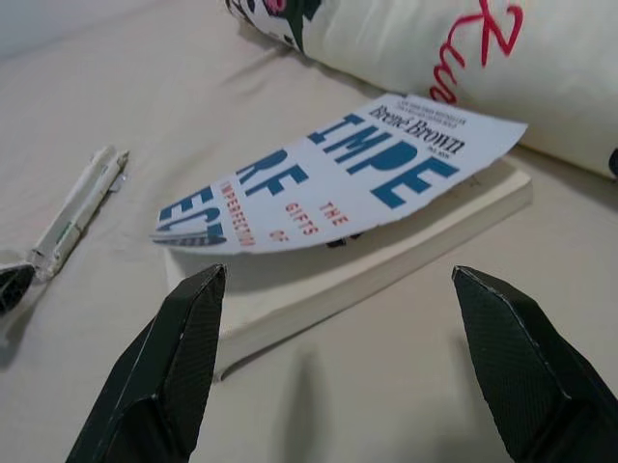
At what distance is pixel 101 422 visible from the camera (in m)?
0.061

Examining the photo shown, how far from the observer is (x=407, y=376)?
17.0 centimetres

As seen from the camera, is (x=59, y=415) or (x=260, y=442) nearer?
(x=260, y=442)

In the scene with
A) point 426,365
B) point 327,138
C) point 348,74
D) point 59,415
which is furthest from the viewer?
point 348,74

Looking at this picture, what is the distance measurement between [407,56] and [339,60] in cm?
8.6

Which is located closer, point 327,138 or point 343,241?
point 343,241

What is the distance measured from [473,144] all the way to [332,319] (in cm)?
11.6

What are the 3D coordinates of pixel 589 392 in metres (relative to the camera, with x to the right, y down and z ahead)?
(0.046, 0.028, 0.064)

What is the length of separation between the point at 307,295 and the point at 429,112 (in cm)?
14.3

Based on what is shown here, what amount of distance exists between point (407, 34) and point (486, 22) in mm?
63

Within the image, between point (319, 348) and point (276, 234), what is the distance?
0.200 feet

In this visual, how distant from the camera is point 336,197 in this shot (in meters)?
0.221

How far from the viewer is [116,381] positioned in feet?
0.222

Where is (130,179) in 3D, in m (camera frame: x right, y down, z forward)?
(-0.164, -0.041, 0.359)

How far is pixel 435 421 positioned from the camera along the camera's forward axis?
0.513 feet

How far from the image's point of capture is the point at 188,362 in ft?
0.253

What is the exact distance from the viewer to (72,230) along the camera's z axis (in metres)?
0.316

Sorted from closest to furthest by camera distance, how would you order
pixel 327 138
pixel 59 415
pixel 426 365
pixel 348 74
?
pixel 426 365, pixel 59 415, pixel 327 138, pixel 348 74

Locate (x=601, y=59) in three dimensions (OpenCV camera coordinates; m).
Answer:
(0.124, -0.070, 0.167)

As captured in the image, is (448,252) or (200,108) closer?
(448,252)

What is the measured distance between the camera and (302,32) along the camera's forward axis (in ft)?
1.187

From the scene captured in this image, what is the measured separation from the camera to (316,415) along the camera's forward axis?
0.172m

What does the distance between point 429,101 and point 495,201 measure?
0.093 metres
